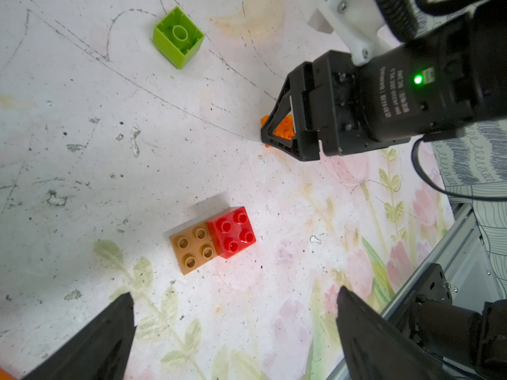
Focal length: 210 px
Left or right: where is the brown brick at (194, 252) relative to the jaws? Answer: left
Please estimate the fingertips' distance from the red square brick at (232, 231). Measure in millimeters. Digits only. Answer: 85
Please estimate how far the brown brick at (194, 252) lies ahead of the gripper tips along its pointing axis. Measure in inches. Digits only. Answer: 3.0
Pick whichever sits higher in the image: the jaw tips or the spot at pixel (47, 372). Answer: the jaw tips
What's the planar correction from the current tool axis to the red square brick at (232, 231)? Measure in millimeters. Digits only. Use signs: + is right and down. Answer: -4, 25
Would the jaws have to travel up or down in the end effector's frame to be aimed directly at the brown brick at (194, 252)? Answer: down
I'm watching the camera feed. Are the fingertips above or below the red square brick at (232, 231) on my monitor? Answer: below
